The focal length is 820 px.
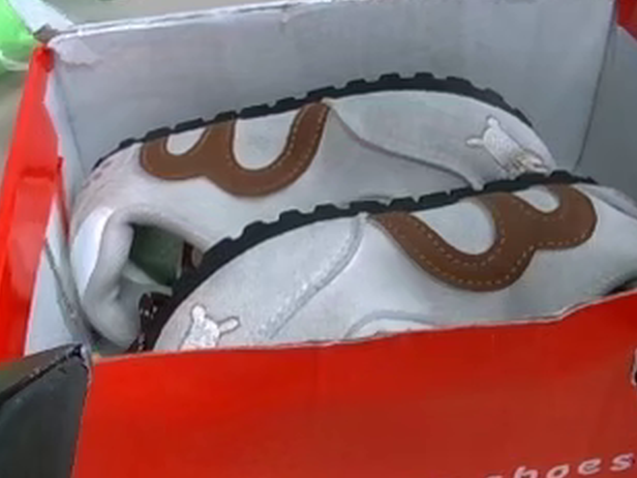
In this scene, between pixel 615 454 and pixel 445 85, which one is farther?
pixel 445 85

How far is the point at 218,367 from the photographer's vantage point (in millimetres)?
163

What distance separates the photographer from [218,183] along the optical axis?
0.792ft

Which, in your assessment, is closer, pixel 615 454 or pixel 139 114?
pixel 615 454

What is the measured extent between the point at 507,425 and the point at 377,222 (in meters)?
0.06

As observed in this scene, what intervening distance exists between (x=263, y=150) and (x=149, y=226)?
0.04 metres

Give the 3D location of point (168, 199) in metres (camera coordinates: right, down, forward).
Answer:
(-0.043, -0.011, 0.238)

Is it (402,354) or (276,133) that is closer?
(402,354)

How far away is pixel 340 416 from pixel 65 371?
3.77 inches

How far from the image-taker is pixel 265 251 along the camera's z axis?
210 millimetres

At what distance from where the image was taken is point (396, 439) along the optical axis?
0.618 feet

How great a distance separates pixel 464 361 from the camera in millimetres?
173

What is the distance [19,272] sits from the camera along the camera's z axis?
7.76 inches

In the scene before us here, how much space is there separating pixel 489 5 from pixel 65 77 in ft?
0.47

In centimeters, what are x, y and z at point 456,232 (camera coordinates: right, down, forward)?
(3.5, -0.1, 21.1)

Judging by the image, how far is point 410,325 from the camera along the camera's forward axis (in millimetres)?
198

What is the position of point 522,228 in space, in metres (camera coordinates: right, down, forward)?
(0.053, -0.002, 0.213)

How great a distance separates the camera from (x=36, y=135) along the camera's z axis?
0.790 feet

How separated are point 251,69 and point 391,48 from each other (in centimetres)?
4.9

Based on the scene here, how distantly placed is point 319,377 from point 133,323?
8.7 centimetres

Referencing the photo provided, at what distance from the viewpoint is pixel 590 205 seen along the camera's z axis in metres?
0.22
